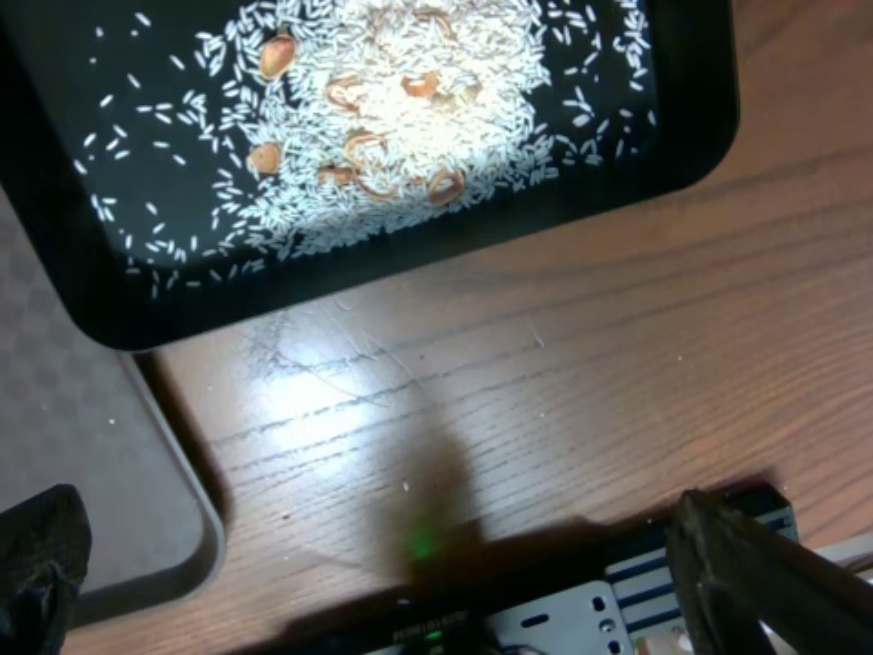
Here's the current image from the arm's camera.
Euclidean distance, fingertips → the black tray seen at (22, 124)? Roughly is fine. 9 inches
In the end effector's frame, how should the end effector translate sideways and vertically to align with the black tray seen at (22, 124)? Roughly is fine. left: 6 inches and up: 2 inches
